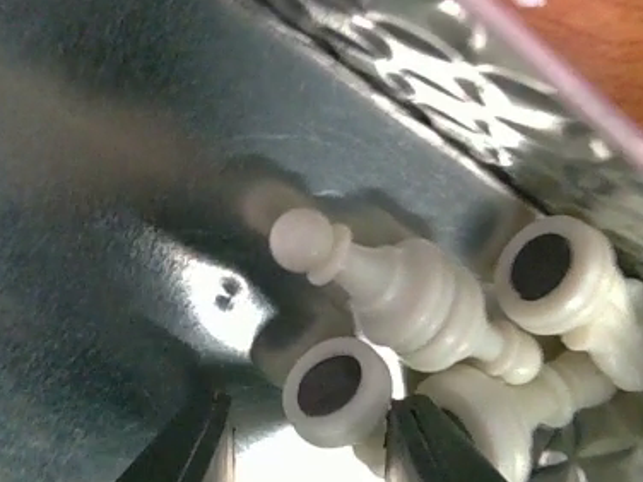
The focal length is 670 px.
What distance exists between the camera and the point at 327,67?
0.303 feet

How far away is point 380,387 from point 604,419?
0.045 m

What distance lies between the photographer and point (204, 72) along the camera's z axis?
8.7cm

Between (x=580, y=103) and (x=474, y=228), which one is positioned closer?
(x=580, y=103)

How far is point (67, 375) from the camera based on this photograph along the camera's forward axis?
9.2 centimetres

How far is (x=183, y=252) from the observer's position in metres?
0.092

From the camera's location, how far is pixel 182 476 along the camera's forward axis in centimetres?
7.2

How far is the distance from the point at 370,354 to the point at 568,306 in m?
0.029

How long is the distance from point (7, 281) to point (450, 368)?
0.202ft

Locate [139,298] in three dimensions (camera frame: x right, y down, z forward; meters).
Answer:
(-0.025, 0.008, 0.092)

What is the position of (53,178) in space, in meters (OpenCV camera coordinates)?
(-0.034, -0.008, 0.084)

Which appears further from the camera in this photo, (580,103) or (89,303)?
(89,303)

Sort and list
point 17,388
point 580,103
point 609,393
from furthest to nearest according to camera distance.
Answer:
point 609,393 → point 17,388 → point 580,103

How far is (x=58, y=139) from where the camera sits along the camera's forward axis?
83 millimetres

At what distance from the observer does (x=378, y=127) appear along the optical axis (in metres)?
0.097

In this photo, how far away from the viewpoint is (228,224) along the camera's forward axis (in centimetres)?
9.3

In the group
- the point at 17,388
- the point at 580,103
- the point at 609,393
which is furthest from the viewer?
the point at 609,393

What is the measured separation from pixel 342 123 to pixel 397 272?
23mm

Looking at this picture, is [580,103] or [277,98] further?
[277,98]

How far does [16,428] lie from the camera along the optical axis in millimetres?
91

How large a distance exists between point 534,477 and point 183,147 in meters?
0.084

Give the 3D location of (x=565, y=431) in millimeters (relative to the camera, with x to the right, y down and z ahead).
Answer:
(42, 33, 120)

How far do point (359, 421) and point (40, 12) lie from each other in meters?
0.067
